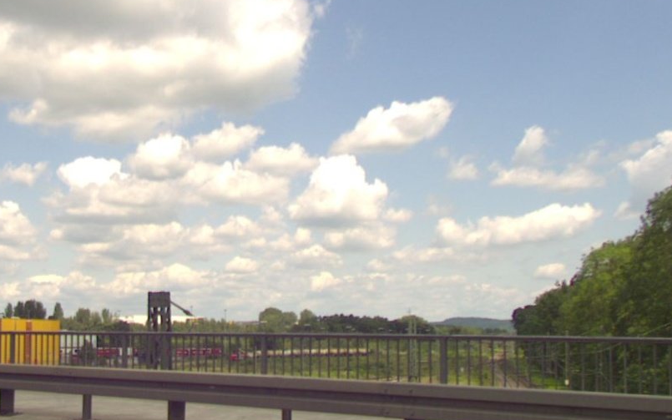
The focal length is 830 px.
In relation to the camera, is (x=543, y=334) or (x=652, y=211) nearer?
(x=543, y=334)

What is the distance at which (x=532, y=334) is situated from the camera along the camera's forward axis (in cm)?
1002

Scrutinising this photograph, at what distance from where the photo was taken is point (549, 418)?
680cm

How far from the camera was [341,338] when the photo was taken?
10.9 meters

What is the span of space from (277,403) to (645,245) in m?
85.3

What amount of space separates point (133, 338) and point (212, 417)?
3.15 meters

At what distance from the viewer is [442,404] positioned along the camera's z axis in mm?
7200

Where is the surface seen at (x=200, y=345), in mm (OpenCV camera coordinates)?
(-1949, 1900, 11890)

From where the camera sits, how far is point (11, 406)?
11026 millimetres

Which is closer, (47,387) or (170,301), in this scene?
(47,387)

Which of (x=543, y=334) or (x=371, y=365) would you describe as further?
(x=371, y=365)

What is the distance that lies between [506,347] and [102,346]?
611 centimetres

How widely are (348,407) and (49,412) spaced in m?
4.70

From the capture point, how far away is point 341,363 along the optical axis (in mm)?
10885

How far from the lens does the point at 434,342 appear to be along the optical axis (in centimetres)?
1051

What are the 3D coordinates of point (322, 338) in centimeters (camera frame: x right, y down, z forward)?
(-19, 164, 1107)

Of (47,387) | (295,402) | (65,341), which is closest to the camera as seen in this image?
(295,402)

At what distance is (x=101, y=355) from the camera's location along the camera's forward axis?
12489 millimetres

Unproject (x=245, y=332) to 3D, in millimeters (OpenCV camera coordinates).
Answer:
(-1256, 1648, 11494)

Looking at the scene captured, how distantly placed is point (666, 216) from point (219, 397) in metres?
86.6

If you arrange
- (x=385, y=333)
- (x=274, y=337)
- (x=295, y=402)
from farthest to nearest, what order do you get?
1. (x=274, y=337)
2. (x=385, y=333)
3. (x=295, y=402)

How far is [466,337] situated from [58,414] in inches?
201

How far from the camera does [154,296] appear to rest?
16.4m
